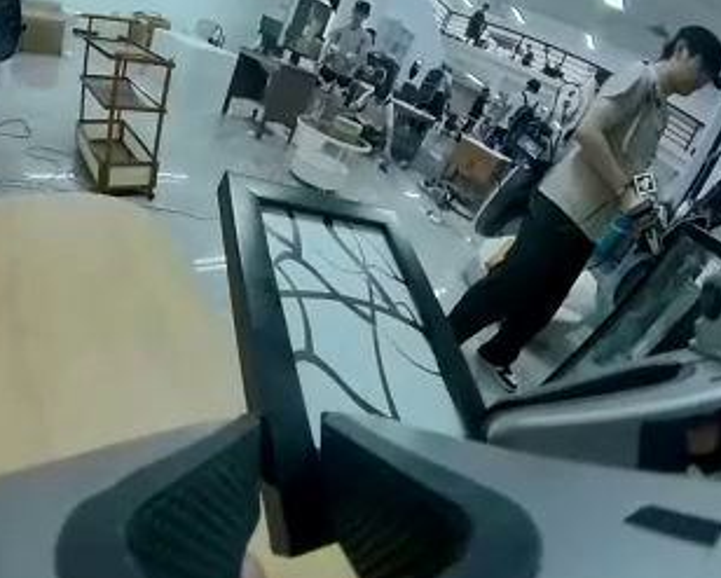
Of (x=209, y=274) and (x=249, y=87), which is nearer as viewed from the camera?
(x=209, y=274)

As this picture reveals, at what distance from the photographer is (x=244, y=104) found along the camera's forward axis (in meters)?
3.286

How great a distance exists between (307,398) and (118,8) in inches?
254.26

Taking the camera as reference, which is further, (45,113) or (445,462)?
(45,113)

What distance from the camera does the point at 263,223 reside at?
13.6 centimetres

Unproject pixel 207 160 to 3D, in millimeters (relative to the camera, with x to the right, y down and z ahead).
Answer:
(-1017, -866, 2114)

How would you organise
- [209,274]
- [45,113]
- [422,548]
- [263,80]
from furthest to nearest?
[263,80] > [45,113] > [209,274] > [422,548]

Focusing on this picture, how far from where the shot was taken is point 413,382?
0.148m

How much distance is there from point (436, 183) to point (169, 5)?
4.773m

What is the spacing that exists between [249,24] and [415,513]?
245.67 inches

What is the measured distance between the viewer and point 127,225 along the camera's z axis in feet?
2.092

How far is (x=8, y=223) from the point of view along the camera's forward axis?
459mm

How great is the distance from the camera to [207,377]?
0.492 metres

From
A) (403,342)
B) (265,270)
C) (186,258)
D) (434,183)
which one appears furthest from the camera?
(434,183)

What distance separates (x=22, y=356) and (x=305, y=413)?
0.488 metres

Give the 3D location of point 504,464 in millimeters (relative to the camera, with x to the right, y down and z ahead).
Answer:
(32, 38, 74)

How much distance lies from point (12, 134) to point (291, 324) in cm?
243.9

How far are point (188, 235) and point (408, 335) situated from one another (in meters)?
1.505

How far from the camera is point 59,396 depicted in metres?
0.345

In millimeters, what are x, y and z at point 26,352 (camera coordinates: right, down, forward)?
(-443, 104, 350)

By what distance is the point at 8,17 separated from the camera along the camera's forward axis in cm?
98.7

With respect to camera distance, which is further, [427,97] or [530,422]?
[427,97]

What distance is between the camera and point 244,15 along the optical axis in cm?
430.1
